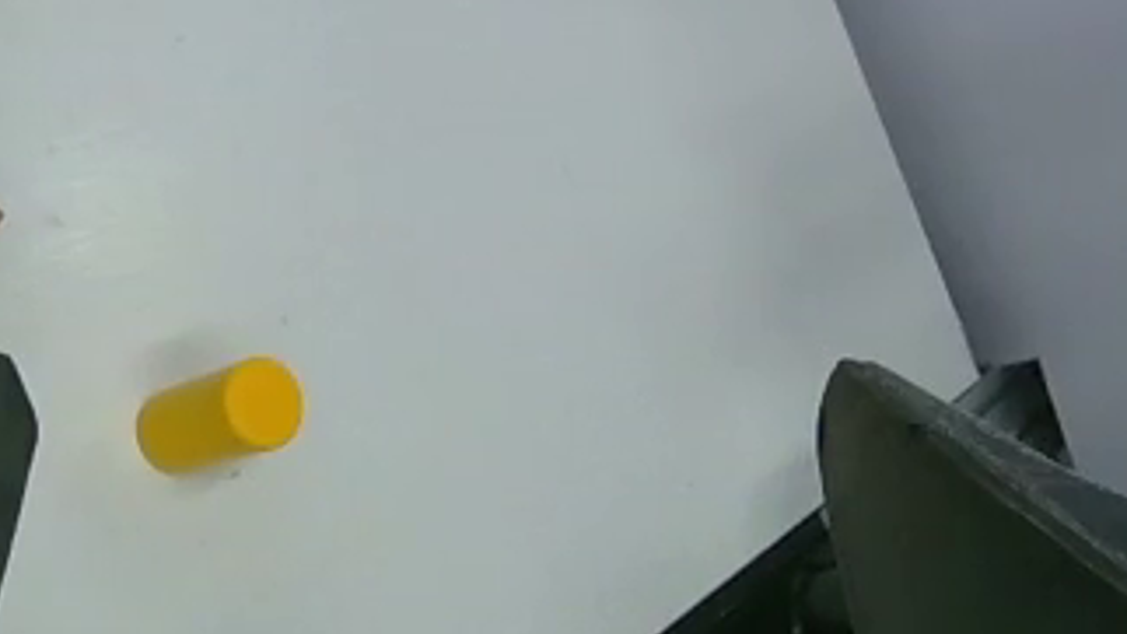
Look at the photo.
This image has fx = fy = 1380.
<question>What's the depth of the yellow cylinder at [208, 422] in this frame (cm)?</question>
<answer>The depth of the yellow cylinder at [208, 422] is 44.1 centimeters.</answer>
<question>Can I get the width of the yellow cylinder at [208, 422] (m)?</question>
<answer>The width across the yellow cylinder at [208, 422] works out to 0.027 meters.</answer>
